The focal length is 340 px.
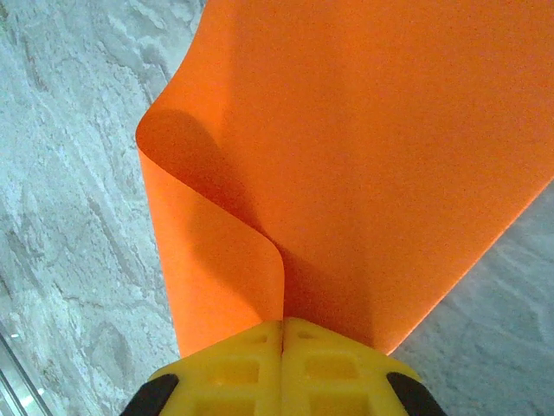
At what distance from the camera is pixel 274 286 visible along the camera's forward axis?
0.309 feet

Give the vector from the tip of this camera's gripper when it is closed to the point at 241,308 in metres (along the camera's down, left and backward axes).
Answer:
(-0.006, 0.012, -0.008)

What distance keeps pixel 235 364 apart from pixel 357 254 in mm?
37

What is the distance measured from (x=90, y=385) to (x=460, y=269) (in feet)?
0.59

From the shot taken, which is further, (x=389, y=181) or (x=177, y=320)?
(x=177, y=320)

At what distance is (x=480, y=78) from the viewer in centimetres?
6.4

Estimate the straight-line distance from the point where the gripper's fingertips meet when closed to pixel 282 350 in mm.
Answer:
20

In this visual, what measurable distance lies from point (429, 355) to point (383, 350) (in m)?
0.01

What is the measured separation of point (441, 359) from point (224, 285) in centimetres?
6.1

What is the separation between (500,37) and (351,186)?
4.0 cm

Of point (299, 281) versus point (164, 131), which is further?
point (164, 131)

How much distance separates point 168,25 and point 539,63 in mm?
102

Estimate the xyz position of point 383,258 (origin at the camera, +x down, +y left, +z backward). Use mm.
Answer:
(12, -24, -78)

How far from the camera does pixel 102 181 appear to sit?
0.14 m

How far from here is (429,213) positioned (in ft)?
0.23

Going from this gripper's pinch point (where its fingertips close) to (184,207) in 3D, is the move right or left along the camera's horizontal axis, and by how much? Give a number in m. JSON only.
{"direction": "left", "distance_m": 0.033}

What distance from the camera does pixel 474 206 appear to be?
6.7 centimetres

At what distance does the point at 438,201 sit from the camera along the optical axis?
70 millimetres

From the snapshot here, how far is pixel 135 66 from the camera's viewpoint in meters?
0.12

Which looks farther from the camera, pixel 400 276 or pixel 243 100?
pixel 243 100

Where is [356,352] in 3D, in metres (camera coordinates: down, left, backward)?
(0.030, -0.016, -0.071)

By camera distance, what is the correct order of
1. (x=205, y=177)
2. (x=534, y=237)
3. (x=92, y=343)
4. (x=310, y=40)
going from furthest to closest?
(x=92, y=343)
(x=205, y=177)
(x=310, y=40)
(x=534, y=237)

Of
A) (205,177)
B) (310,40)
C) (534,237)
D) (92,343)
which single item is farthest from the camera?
(92,343)

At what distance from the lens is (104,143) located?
13.7 centimetres

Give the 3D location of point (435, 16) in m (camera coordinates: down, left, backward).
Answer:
(-0.039, -0.032, -0.067)

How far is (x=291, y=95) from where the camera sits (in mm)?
88

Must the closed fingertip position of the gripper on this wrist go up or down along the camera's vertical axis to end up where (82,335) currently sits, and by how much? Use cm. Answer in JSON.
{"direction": "down", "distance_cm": 2.7}
